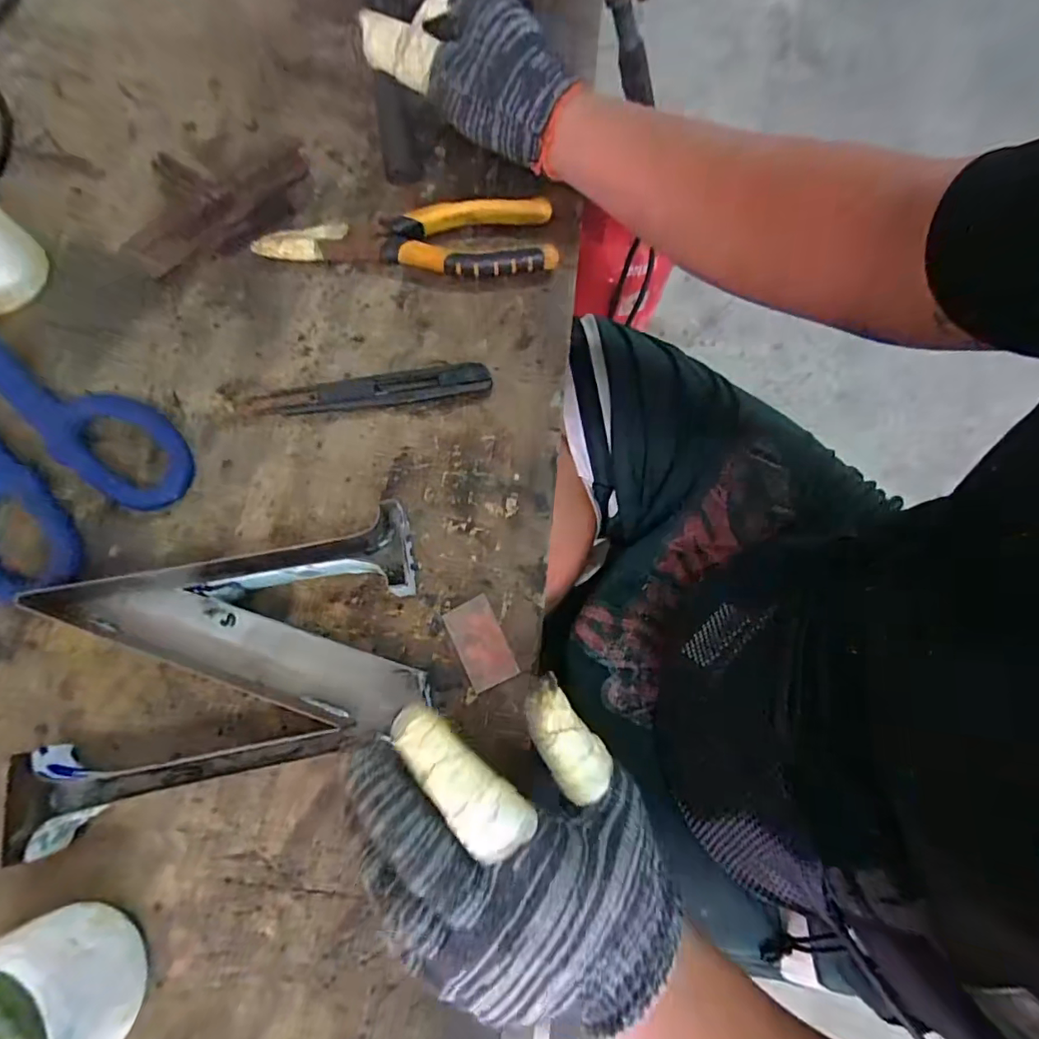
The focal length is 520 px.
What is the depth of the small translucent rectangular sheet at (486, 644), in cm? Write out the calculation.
Edge pixels: (462, 603), (499, 684)
Real size across the view ≈ 4.7 cm
Apparent size = √((499 − 462)² + (684 − 603)²) = 89 px
Depth = focal length × real size / apparent size = 520 × 4.7 / 89 = 27.5 cm
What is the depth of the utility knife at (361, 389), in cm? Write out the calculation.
Edge pixels: (234, 413), (490, 372)
Real size across the view ≈ 15.4 cm
Apparent size = √((490 − 234)² + (413 − 372)²) = 259 px
Depth = focal length × real size / apparent size = 520 × 15.4 / 259 = 30.9 cm
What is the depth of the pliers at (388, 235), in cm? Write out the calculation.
Edge pixels: (253, 254), (553, 244)
Real size across the view ≈ 19.5 cm
Apparent size = √((553 − 253)² + (254 − 244)²) = 300 px
Depth = focal length × real size / apparent size = 520 × 19.5 / 300 = 33.8 cm
